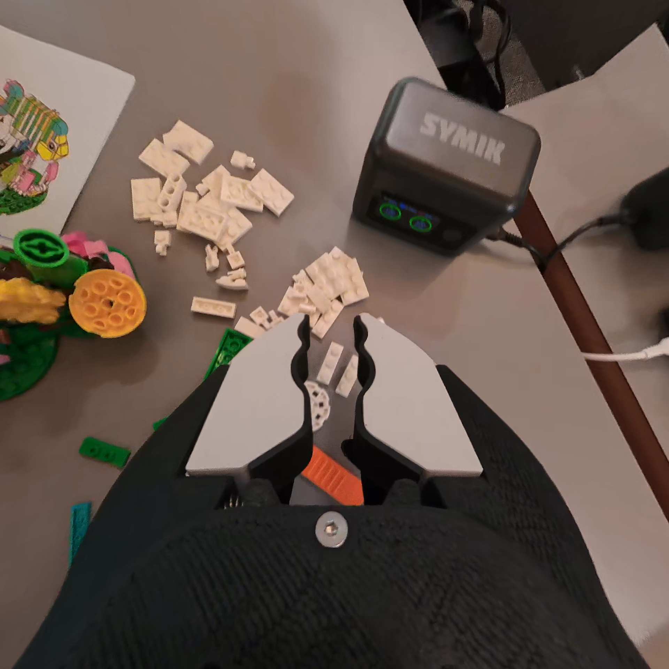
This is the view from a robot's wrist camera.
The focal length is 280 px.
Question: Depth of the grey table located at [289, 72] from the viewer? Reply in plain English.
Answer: The distance from the camera to the grey table located at [289, 72] is 0.185 m.

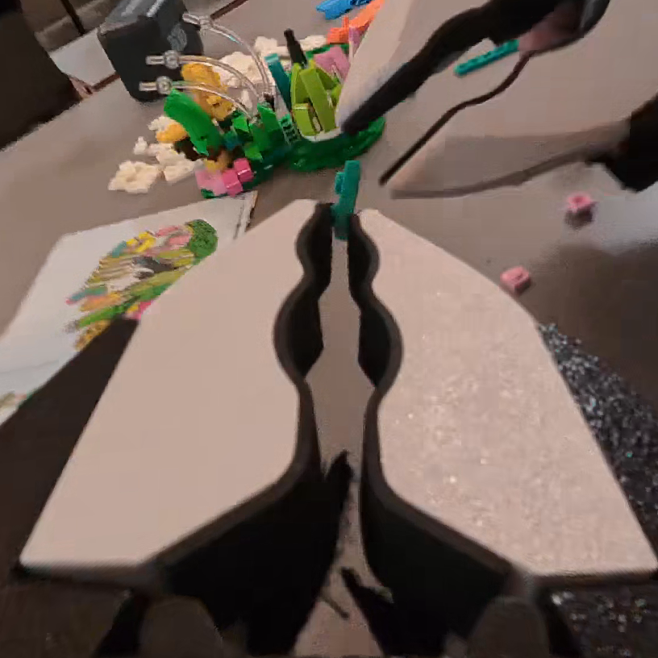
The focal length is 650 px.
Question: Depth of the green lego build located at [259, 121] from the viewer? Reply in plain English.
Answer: The distance from the camera to the green lego build located at [259, 121] is 0.340 m.

